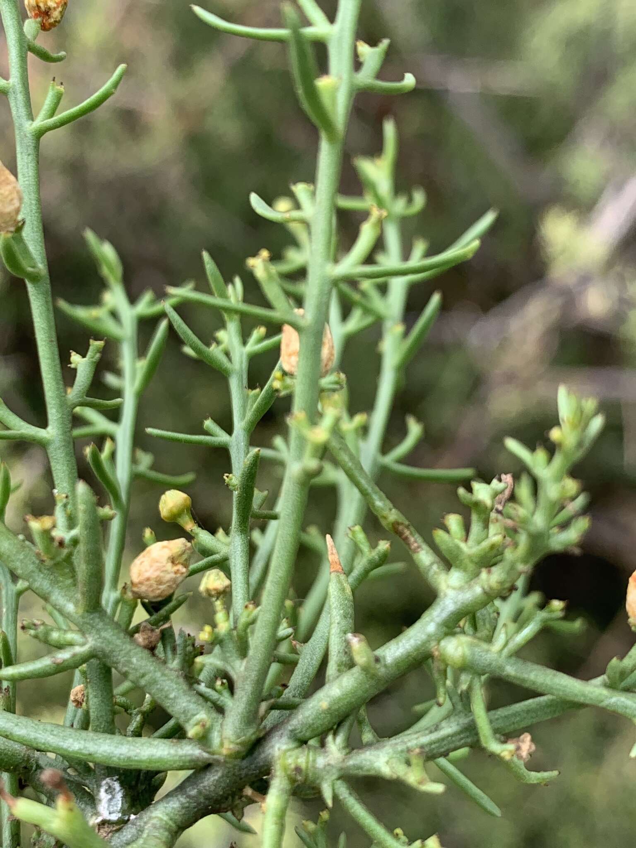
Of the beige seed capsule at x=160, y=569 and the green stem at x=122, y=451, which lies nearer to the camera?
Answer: The beige seed capsule
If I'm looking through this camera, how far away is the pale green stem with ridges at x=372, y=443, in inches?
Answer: 5.4 inches
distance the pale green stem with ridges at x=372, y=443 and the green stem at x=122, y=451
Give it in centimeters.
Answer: 3.4 centimeters
